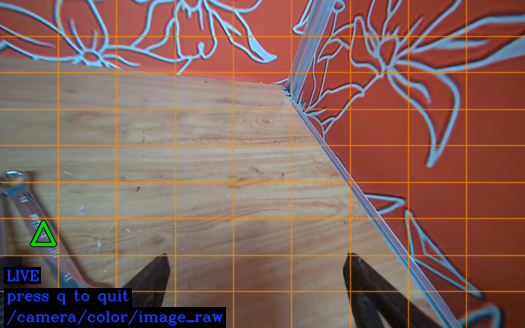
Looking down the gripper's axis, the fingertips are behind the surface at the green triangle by 5 centimeters.
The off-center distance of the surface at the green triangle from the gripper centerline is 18 centimeters to the left.
